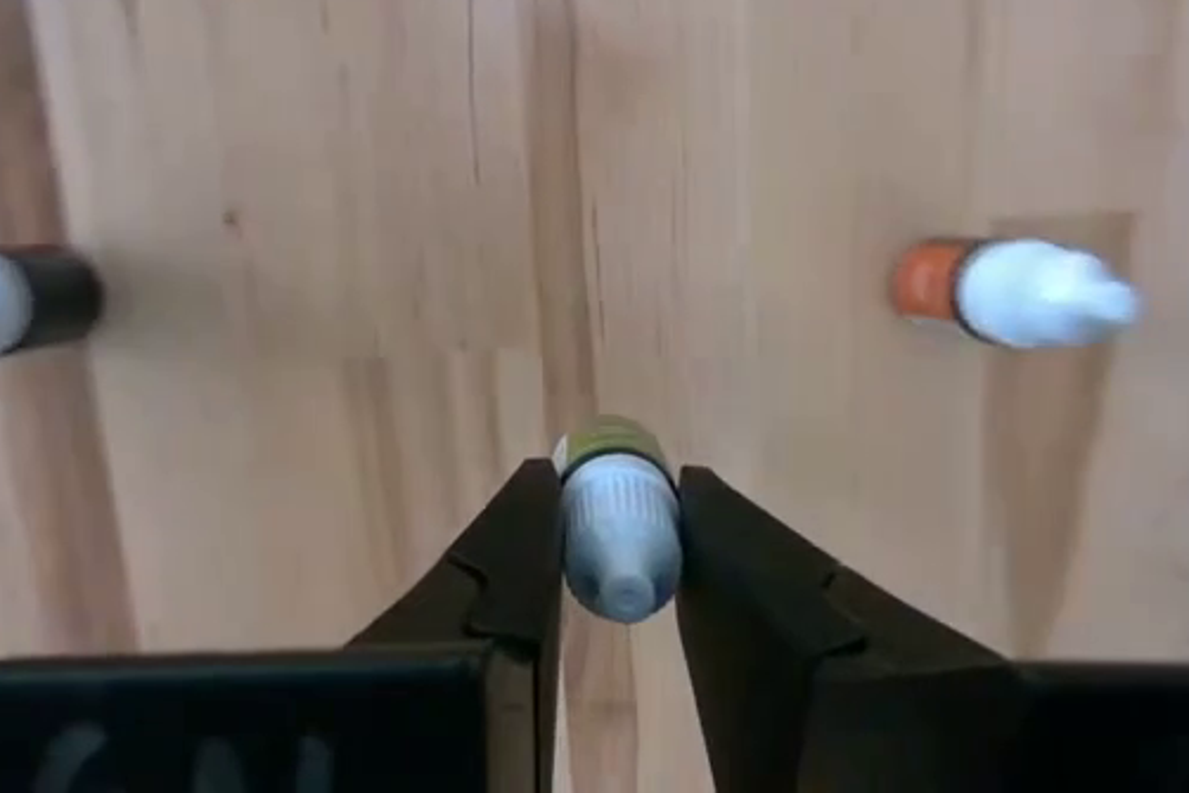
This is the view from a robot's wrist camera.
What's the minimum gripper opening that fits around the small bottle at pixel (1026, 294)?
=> 18 mm wide.
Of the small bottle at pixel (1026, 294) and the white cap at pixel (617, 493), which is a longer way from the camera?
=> It's the small bottle.
